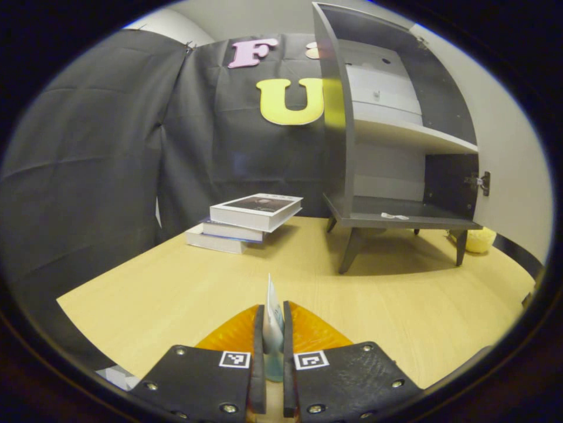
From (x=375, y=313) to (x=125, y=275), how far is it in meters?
0.503

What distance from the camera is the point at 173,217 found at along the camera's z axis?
2.863 feet

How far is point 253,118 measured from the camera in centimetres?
76.0

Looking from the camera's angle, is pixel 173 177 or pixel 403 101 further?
pixel 173 177

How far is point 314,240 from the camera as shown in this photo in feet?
1.812

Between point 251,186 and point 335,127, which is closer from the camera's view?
point 335,127

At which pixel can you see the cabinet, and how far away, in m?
[397,135], 0.331 m

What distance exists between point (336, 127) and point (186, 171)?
0.754 meters

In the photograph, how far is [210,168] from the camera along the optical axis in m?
0.819

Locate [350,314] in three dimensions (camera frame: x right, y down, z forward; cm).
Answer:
(11.3, 18.5, 24.2)

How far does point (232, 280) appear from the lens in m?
0.340

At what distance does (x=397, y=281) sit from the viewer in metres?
0.319

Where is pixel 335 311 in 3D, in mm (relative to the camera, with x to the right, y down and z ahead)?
(90, 182, 254)

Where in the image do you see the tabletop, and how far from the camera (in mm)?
(180, 288), 291 mm

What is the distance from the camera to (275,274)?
372 mm

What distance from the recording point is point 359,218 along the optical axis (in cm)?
30.6

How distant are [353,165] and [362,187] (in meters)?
0.304

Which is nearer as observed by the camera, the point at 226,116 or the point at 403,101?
the point at 403,101

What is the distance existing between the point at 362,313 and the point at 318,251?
0.813 feet
